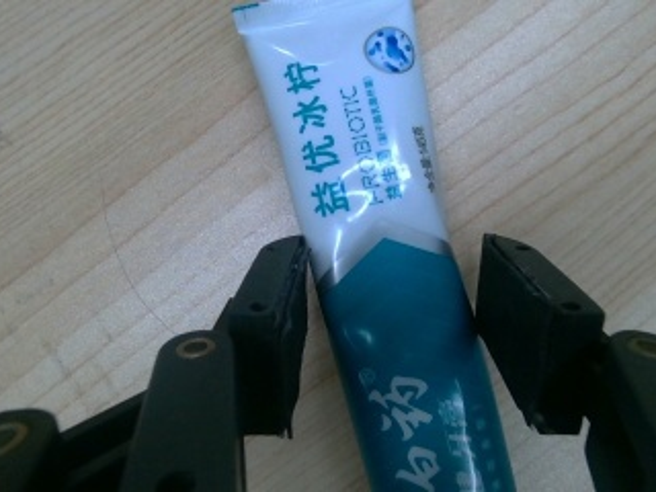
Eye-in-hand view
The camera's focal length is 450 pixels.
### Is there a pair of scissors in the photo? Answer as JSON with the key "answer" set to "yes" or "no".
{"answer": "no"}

### What depth does the camera see pixel (x=316, y=171) at?
~103 mm

### What distance is the tube at (x=394, y=298) from the camera at?
~85 mm

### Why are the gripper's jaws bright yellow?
The gripper's jaws are black, not bright yellow.

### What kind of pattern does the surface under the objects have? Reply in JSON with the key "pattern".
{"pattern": "wood grain"}

### Of pixel (x=33, y=376) and pixel (x=544, y=365), which lies nearer to the camera?
pixel (x=544, y=365)

